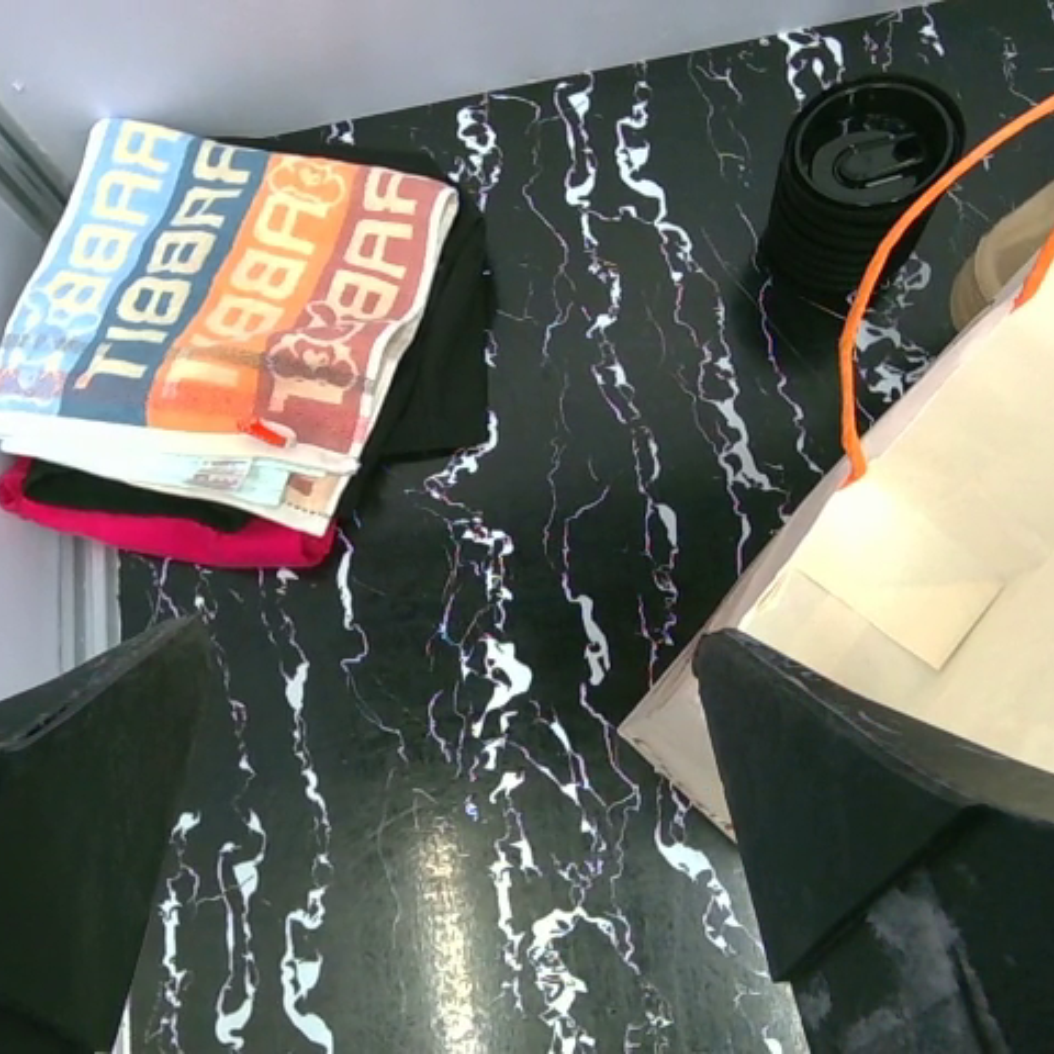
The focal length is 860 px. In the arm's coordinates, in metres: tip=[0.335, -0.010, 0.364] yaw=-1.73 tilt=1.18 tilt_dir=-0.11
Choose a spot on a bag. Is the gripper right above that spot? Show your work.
Bag: pixel (971, 582)
Going straight down, the gripper lands at: (532, 760)
Offset right in the picture ≈ 0.241 m
Offset up in the picture ≈ 0.092 m
Picture right, in the arm's axes = (cos(yaw), sin(yaw)) = (cos(-1.73), sin(-1.73)) = (-0.159, -0.987)
Picture up, in the arm's axes = (-sin(yaw), cos(yaw)) = (0.987, -0.159)
Move = offset right × picture right + offset up × picture up = 0.241 × (-0.159, -0.987) + 0.092 × (0.987, -0.159) = (0.052, -0.252) m
New position = tip + move = (0.335, -0.010) + (0.052, -0.252) = (0.387, -0.262) m
Distance to move = √(0.052² + (-0.252)²) = 0.257 m
Lined up (within 0.02 m)? 0.257 ≥ 0.02, so no
